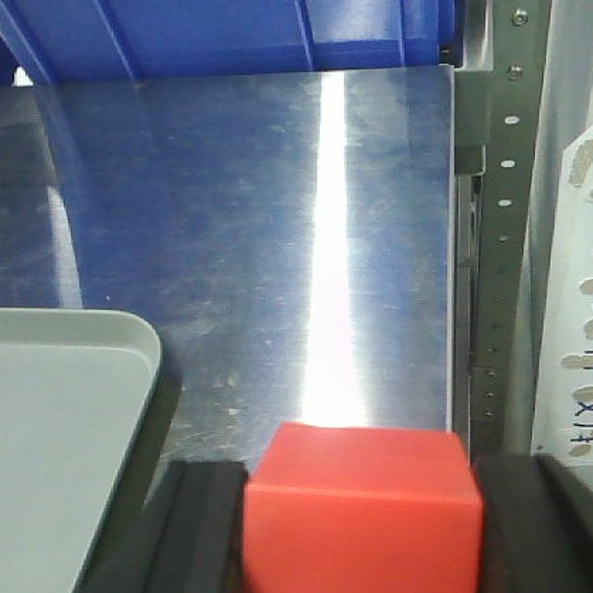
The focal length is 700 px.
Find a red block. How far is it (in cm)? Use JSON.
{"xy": [363, 538], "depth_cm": 9.5}
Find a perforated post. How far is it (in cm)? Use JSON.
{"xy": [508, 212], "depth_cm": 72.7}
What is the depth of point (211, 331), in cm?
33.3
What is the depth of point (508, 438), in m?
1.10
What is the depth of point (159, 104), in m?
0.49
